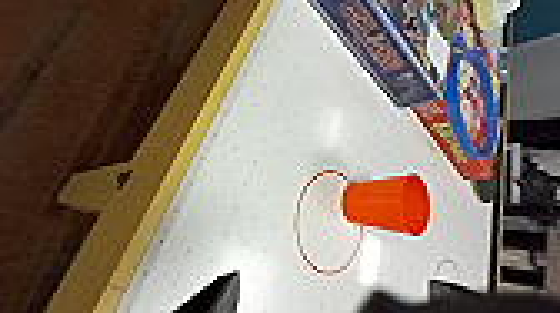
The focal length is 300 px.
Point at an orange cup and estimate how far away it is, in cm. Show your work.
Position in the image: (385, 204)
Edge pixels: (345, 206), (428, 206)
Span in pixels = 428 − 345 = 83 px
Real span ≈ 10.2 cm
Distance from the camera = focal length × real span ÷ span in pixels = 300 × 10.2 ÷ 83 = 36.9 cm
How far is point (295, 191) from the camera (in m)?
0.343
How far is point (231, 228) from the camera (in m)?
0.285
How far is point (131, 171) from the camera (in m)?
0.322
